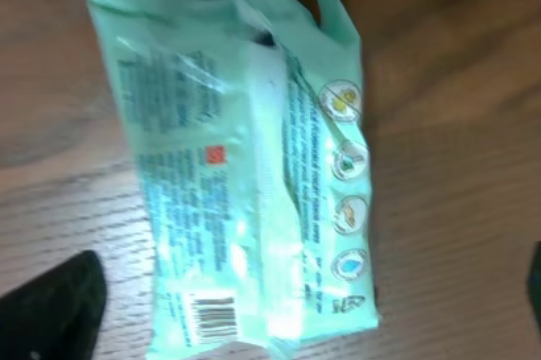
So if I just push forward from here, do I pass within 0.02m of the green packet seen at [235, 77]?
no
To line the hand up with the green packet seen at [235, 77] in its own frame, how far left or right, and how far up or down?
left: 0.019m and up: 0.036m
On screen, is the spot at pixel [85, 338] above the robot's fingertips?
no
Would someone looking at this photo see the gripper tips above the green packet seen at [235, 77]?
no
